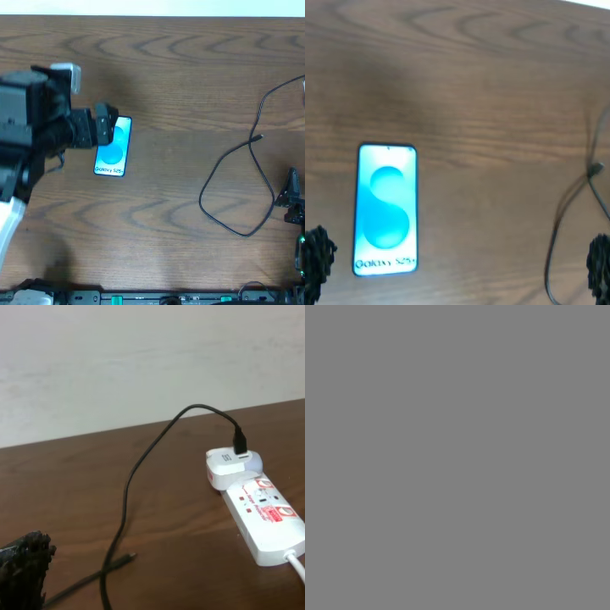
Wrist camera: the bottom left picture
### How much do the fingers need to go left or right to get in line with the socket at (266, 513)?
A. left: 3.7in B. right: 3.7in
B

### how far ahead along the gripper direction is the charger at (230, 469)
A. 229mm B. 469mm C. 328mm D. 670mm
A

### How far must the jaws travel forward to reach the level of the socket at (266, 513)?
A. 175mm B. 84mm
A

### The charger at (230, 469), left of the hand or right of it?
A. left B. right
B

